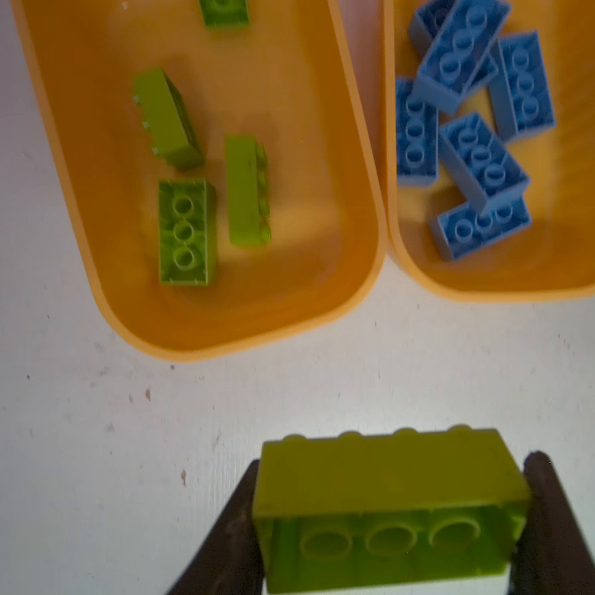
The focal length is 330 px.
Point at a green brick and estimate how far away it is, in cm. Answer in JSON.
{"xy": [389, 514], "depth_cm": 7.4}
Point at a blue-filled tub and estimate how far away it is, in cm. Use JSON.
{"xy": [518, 296], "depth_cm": 19.9}
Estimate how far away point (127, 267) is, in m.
0.202
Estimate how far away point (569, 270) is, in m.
0.231
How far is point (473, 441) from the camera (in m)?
0.085
